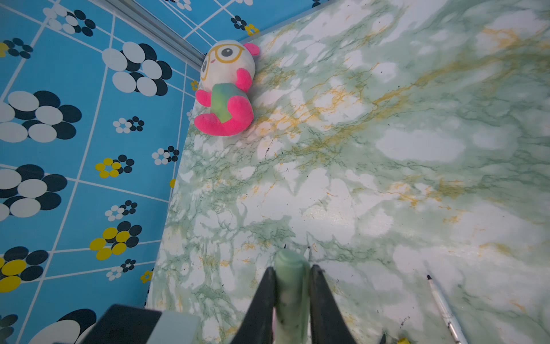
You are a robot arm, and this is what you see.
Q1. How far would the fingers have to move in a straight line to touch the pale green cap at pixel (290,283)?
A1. 12 millimeters

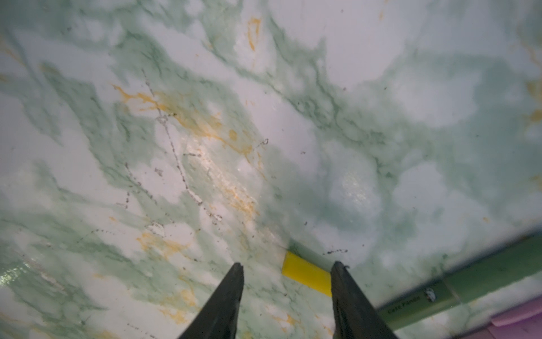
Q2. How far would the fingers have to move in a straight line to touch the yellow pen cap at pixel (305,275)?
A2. 27 millimeters

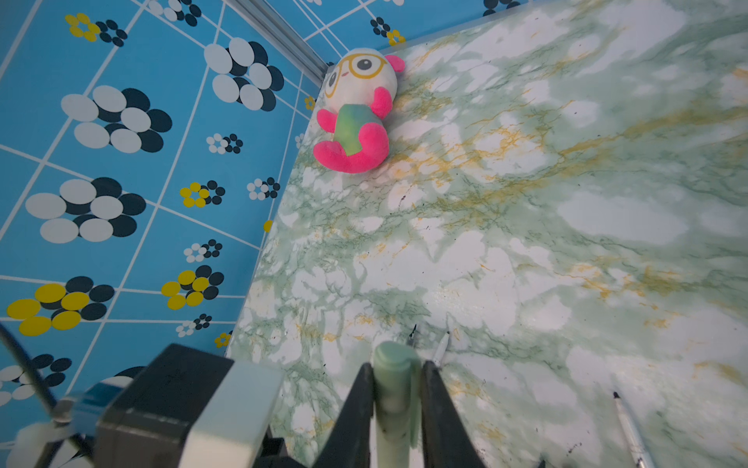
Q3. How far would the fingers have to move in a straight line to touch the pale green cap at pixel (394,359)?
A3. 14 millimeters

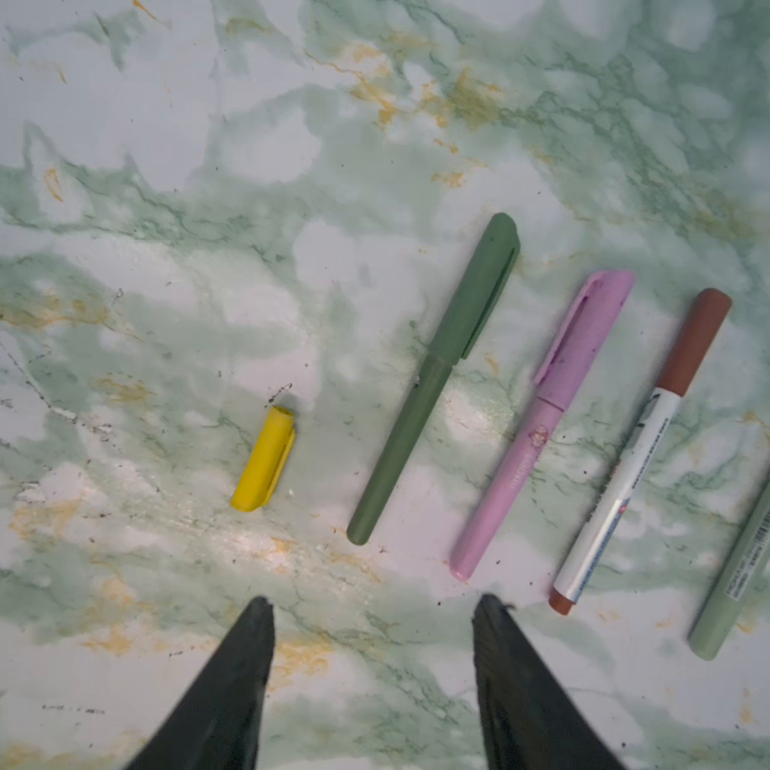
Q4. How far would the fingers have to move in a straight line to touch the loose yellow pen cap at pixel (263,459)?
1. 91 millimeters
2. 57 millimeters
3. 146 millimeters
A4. 1

